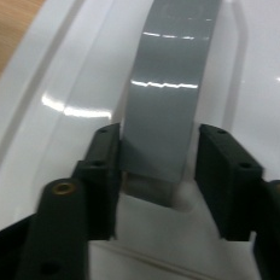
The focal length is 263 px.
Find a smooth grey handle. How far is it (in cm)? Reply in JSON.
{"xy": [174, 75], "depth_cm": 8.2}
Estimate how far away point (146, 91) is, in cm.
8.3
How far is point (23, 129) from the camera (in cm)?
12.7
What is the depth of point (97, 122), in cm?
12.9
